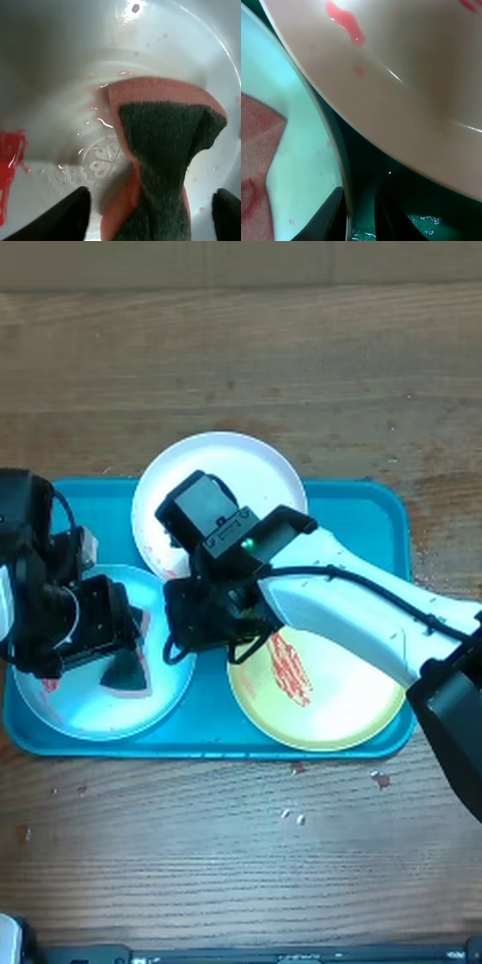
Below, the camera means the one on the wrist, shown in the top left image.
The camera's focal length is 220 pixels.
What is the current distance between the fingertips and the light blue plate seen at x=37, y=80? About 6.8 centimeters.
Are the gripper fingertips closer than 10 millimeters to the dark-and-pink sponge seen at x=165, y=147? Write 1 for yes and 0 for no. 0
